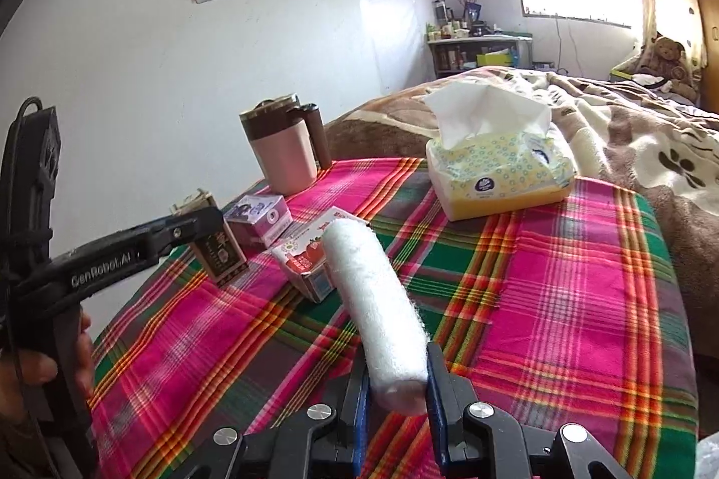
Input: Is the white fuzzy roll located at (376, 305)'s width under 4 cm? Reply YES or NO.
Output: YES
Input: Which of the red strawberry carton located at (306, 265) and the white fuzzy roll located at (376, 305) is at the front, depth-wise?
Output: the white fuzzy roll
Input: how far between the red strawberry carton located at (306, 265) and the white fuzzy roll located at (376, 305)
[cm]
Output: 12.8 cm
